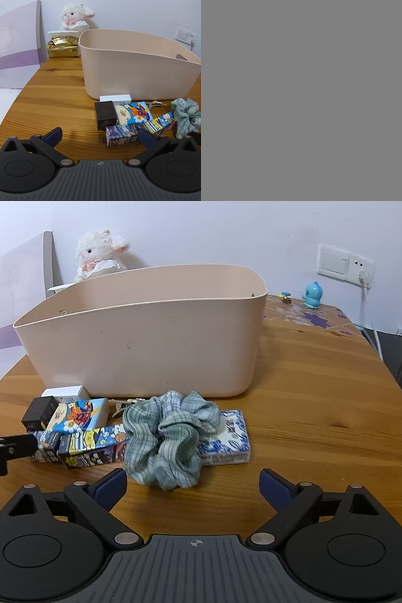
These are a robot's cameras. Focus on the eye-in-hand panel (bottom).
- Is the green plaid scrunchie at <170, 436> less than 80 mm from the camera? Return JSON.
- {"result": false}
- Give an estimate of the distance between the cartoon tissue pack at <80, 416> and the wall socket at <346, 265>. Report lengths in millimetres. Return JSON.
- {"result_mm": 683}
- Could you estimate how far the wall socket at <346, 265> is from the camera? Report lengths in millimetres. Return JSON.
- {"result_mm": 446}
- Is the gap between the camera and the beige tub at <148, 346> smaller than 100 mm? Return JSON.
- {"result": false}
